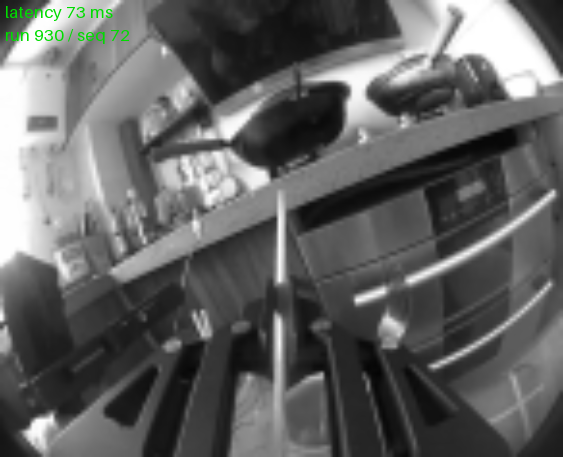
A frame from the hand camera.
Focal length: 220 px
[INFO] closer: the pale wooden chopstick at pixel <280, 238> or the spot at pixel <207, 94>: the pale wooden chopstick at pixel <280, 238>
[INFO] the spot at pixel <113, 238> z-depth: 0.75 metres
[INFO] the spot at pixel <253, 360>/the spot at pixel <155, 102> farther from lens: the spot at pixel <155, 102>
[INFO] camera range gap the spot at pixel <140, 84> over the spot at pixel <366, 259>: 0.38 metres
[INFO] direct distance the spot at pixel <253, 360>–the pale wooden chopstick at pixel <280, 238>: 0.10 metres
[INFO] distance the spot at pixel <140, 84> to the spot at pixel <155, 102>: 0.17 metres
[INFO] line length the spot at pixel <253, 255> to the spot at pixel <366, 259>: 0.17 metres
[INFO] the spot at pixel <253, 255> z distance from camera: 0.33 metres
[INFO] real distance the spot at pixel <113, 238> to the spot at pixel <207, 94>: 0.73 metres
